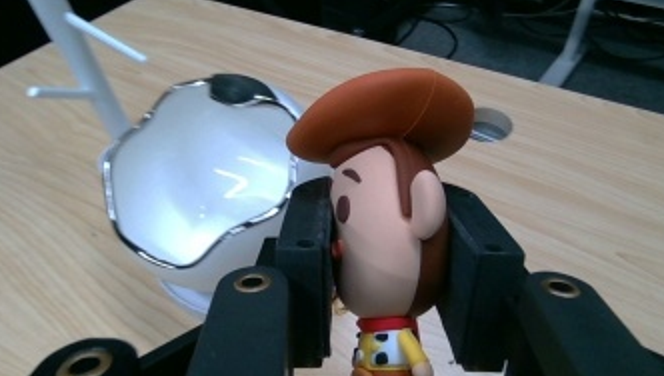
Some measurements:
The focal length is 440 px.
The range from the camera to the post near 73,39 is 300 mm.
The segment joining the dish near 193,189 and the post near 73,39 has a length of 127 mm.
The actual distance between the surface at 79,187 and the surface at 119,193 is close to 148 mm.
In camera coordinates, the dish near 193,189 has a depth of 312 mm.
Between the surface at 79,187 and the surface at 449,27, the object deeper in the scene is the surface at 449,27.
From the look of it, the surface at 543,219 is 309 mm from the camera.
